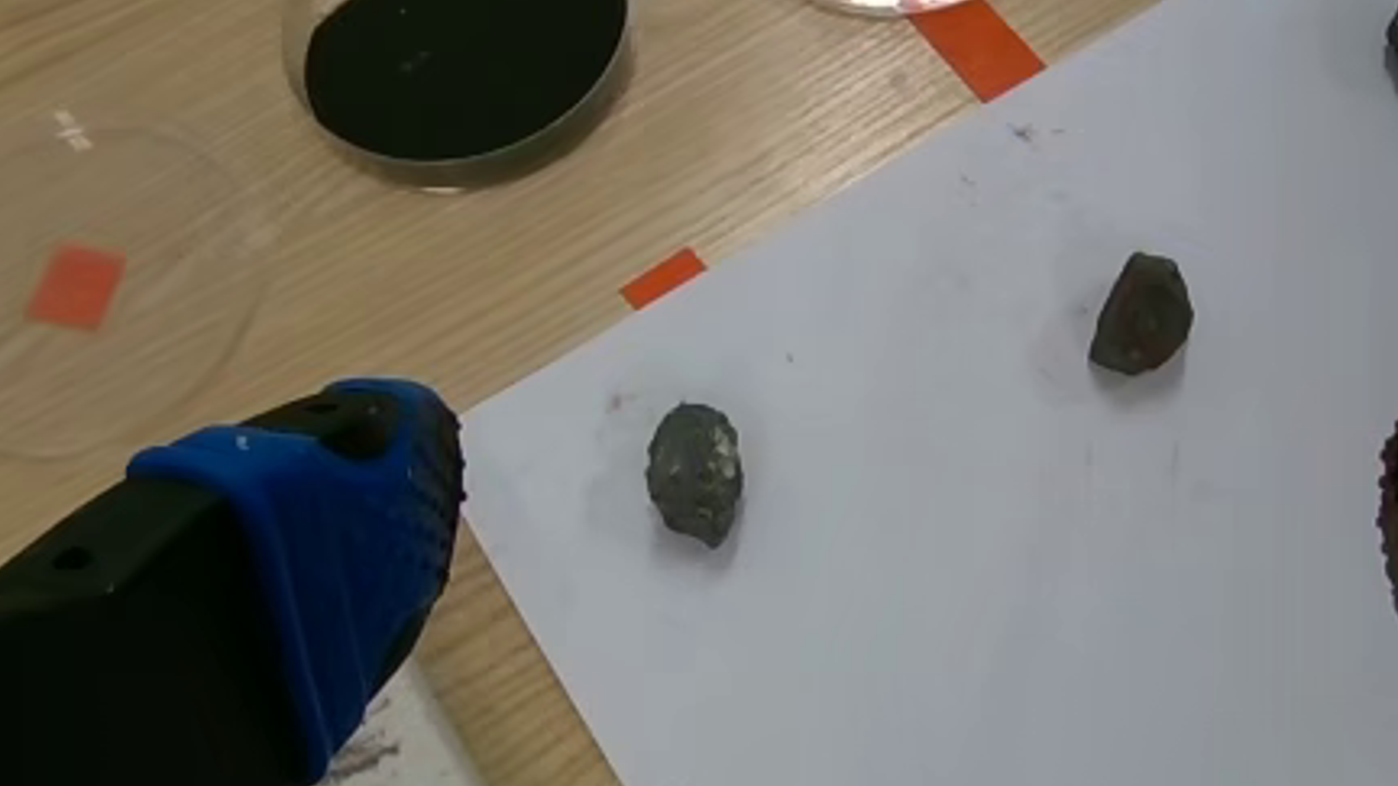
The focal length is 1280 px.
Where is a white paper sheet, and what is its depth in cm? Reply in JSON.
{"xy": [1053, 777], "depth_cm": 25.2}
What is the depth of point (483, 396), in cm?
28.8
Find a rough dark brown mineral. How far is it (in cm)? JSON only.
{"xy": [694, 454], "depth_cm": 26.0}
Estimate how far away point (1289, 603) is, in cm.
26.4
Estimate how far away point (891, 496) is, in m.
0.276
